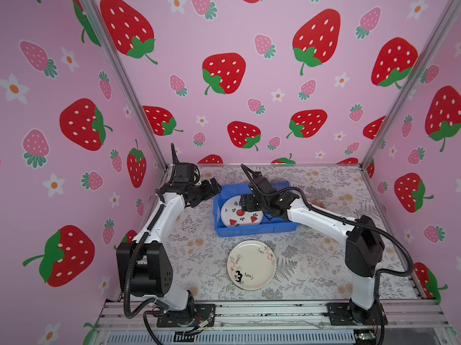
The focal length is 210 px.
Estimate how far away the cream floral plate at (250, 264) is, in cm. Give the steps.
Endpoints: (233, 247), (268, 282)
Real size ≈ 19.8 cm
Size in the image = √((268 − 233)² + (282 − 247)²) = 49 px
Distance = focal length × real size / size in the image = 210 × 19.8 / 49 = 84.9 cm
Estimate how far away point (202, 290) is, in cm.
81.7
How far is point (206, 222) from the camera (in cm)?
100.6
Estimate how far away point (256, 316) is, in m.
0.768
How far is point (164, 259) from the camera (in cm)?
45.7
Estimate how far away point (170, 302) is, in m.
0.566
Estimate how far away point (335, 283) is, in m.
0.828
